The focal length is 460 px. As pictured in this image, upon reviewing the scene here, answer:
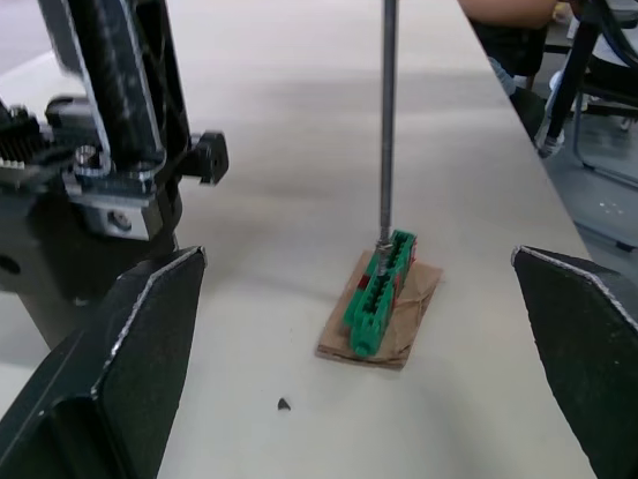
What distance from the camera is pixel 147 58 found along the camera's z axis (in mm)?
93

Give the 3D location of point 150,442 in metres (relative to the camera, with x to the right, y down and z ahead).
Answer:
(-0.026, 0.032, 0.071)

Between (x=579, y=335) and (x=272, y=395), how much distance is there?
0.273ft

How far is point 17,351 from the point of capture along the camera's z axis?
0.144 metres

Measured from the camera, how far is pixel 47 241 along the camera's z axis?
0.096 metres

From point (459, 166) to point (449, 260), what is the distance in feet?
0.255

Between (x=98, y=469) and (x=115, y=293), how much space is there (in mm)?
26

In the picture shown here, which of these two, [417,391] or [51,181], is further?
[417,391]

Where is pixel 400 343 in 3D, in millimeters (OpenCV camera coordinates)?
(25, 32, 140)

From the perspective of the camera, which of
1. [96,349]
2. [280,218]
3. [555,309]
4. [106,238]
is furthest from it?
[280,218]

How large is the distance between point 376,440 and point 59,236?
9.1cm

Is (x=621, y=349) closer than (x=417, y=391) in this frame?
Yes

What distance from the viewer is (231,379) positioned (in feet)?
0.441

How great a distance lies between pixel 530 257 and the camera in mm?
96

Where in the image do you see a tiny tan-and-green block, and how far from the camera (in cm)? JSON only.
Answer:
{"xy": [378, 304], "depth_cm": 13.9}

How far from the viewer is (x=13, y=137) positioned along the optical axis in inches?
4.66

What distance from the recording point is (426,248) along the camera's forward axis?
0.179 m

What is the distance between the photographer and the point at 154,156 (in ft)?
0.332
